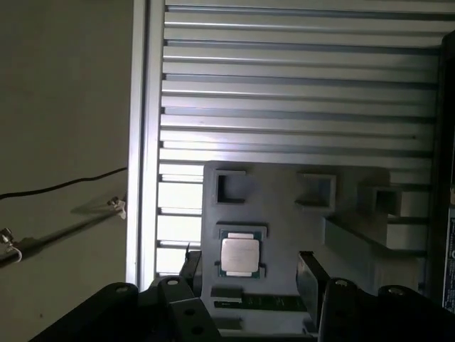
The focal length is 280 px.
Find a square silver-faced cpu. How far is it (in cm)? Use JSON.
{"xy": [239, 252], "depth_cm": 31.5}
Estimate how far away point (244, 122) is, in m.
0.332
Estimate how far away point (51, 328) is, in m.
0.078
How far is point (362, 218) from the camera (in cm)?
32.7
